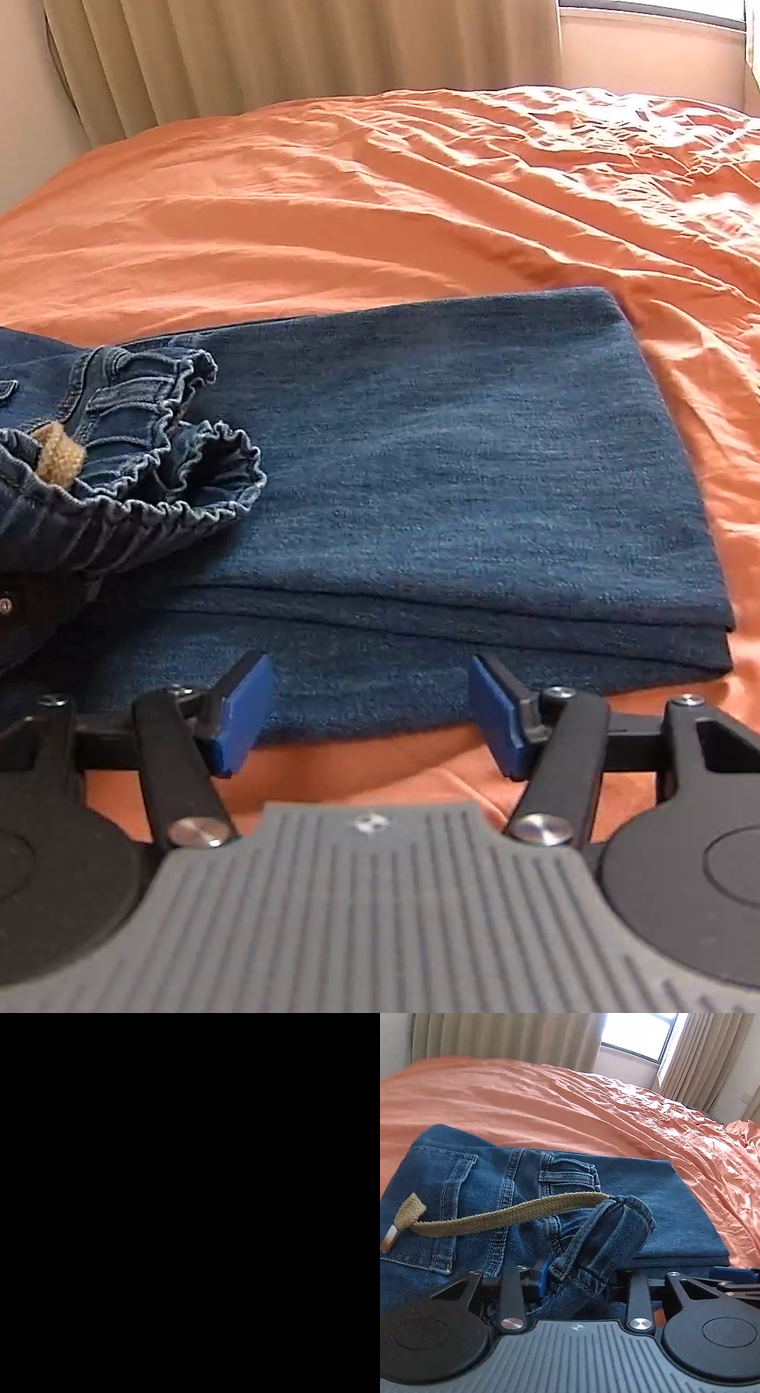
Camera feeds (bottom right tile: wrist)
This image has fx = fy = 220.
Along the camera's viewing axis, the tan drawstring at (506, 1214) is 143 mm out.
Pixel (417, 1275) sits 122 mm from the camera.
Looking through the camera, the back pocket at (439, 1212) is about 155 mm away.
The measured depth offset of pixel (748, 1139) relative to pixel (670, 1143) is 365 mm.
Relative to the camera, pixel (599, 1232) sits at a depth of 113 mm.
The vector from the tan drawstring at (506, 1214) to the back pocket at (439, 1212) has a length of 66 mm.
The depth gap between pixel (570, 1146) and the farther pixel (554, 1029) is 747 mm.
